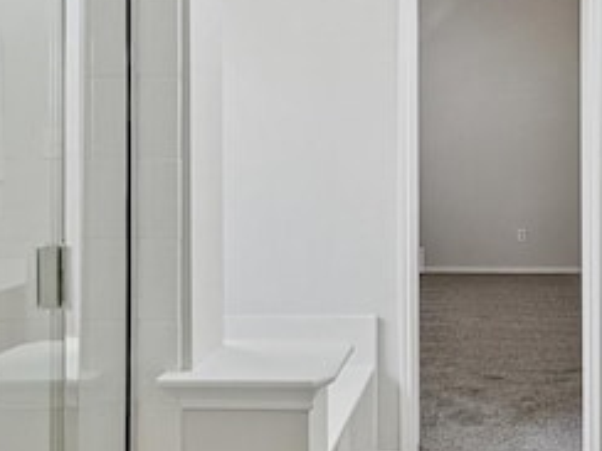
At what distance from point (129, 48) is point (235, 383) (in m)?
0.70

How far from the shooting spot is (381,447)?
3747mm

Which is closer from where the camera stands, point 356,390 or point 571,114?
point 356,390

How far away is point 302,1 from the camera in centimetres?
364

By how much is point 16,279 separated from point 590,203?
95.0 inches

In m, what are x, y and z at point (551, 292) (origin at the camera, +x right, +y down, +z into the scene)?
(1.94, 0.52, 7.17)

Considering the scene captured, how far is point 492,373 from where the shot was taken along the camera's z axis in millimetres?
4972

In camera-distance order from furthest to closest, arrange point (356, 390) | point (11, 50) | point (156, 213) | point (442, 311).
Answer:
point (442, 311) → point (356, 390) → point (156, 213) → point (11, 50)

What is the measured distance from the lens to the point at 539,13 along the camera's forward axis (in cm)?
779

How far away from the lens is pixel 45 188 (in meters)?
1.71

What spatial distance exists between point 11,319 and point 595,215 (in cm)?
243

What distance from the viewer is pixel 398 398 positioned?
370 centimetres

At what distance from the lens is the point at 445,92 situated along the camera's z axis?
8079 millimetres

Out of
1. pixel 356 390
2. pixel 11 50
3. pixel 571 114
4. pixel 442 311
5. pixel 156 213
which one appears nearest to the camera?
pixel 11 50

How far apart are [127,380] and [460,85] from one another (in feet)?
21.2

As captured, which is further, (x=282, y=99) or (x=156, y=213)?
(x=282, y=99)

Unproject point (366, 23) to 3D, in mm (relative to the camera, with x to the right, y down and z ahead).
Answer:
(253, -782, 3596)

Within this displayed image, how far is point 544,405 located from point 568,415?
18 centimetres

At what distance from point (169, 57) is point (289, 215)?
1.83 m

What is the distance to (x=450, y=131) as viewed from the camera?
8.11 metres

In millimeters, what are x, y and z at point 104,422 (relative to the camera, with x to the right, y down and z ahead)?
(-360, 368, 1919)

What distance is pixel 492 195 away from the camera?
8083 mm
